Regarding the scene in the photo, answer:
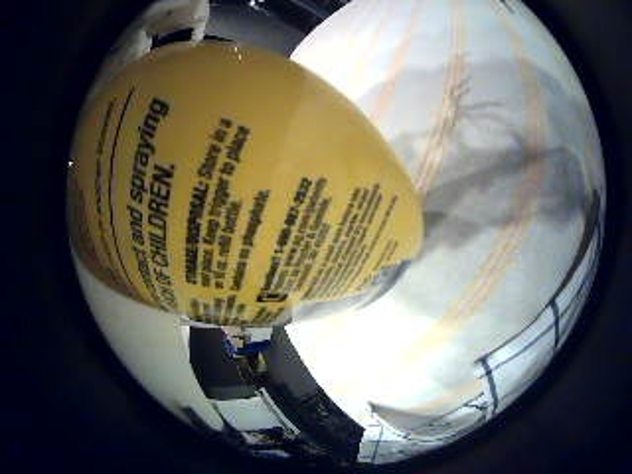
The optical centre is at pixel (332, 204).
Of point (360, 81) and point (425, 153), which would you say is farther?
point (360, 81)

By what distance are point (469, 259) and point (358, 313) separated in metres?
0.096

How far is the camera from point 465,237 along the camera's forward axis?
68mm

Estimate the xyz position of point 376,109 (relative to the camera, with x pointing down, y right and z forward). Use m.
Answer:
(-0.090, 0.036, 0.135)

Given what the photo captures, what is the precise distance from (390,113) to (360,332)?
0.200 metres

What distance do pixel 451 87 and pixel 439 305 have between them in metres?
0.156

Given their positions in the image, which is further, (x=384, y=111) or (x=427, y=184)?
(x=384, y=111)

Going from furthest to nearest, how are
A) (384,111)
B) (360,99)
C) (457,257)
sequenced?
(360,99)
(384,111)
(457,257)

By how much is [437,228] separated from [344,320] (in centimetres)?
11.7

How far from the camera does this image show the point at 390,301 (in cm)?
9.1

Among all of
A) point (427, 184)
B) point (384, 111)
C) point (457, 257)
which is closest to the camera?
point (457, 257)

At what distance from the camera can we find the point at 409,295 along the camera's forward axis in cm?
8.3

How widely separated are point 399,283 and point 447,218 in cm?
5.4

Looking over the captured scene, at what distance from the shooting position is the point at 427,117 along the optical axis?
0.096 meters

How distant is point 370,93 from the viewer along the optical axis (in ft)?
0.476

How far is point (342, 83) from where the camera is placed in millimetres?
192

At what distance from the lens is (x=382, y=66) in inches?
5.42

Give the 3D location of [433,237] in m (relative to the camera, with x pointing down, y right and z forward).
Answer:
(0.025, 0.058, 0.082)

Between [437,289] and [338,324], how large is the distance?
10.3cm

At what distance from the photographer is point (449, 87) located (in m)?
0.081

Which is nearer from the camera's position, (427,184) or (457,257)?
(457,257)

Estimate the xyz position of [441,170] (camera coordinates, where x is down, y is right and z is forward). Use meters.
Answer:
(-0.018, 0.067, 0.086)

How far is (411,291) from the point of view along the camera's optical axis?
8.3 centimetres
